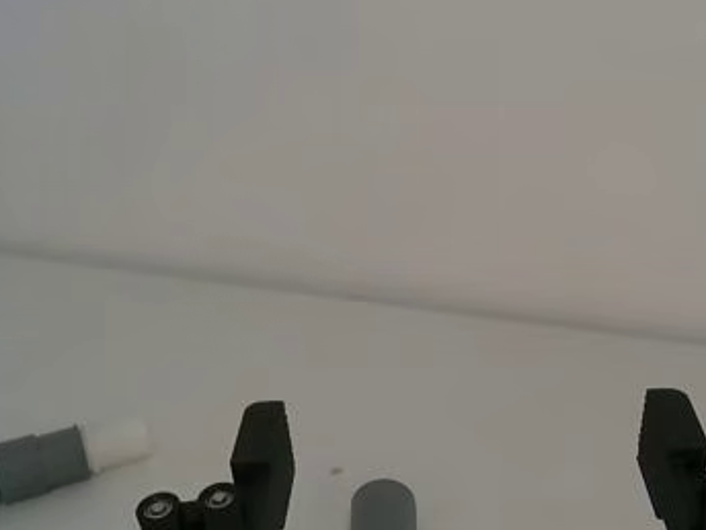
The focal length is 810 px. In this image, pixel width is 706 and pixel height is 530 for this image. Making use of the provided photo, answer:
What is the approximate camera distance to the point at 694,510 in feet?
0.46

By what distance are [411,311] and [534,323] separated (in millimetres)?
74

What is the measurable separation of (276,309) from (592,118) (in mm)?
212

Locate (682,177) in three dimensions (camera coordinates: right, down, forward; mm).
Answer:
(176, -47, 420)

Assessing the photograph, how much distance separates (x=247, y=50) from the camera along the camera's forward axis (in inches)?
17.85

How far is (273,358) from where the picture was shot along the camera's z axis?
446 millimetres

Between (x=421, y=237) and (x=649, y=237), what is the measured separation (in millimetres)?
131

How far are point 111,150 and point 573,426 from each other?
31.5 centimetres

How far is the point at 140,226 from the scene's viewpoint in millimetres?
526

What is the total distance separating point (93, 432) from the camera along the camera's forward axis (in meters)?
0.38

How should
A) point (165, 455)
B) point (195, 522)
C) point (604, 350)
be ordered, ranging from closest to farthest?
point (195, 522), point (165, 455), point (604, 350)

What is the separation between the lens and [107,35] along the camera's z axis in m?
0.47

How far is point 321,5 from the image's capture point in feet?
1.41

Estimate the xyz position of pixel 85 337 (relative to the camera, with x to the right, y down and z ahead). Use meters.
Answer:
(-0.148, 0.042, 0.465)

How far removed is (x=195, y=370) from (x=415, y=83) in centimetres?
19.2

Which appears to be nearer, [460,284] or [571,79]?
[571,79]

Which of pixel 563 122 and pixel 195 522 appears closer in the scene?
pixel 195 522

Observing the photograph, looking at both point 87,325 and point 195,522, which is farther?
point 87,325

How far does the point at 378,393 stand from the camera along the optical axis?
1.368 ft

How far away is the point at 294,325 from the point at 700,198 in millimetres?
238

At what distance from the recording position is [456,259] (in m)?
0.48

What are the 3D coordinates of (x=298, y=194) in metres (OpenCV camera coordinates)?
(-0.031, -0.041, 0.486)

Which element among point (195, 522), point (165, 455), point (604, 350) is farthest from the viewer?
point (604, 350)
